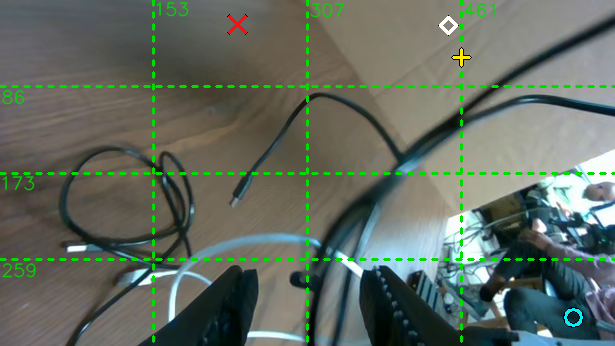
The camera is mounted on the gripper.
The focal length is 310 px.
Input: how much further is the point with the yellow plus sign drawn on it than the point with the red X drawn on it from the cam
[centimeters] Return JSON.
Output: {"answer_cm": 17}
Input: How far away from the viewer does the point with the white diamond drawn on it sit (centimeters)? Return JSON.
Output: {"answer_cm": 73}
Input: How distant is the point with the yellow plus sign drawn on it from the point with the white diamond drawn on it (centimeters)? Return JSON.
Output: {"answer_cm": 8}
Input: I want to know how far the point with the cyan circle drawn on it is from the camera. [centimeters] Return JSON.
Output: {"answer_cm": 130}
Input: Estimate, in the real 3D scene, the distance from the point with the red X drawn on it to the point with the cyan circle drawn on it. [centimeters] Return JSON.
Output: {"answer_cm": 168}
